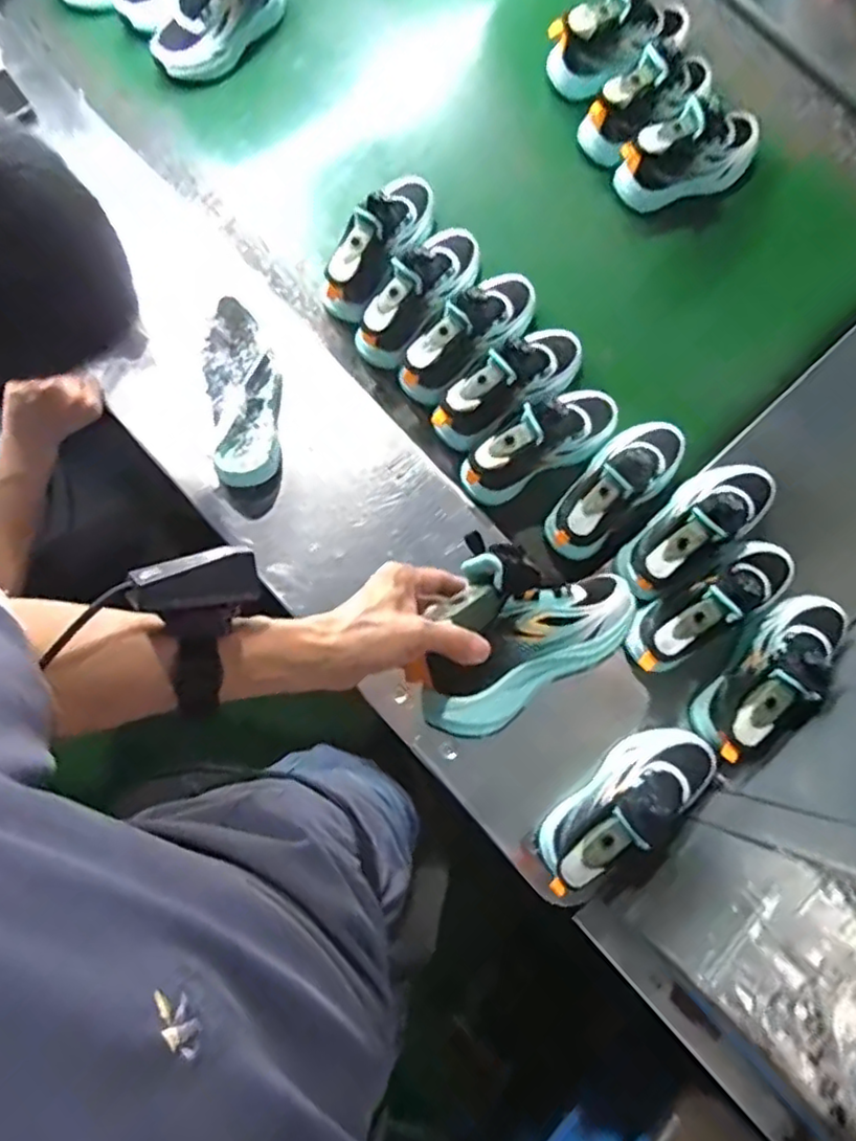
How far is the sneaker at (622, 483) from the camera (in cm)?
78.4
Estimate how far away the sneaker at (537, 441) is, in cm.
77.8
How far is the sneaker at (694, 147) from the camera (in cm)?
88.5
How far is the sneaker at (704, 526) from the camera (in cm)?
74.5
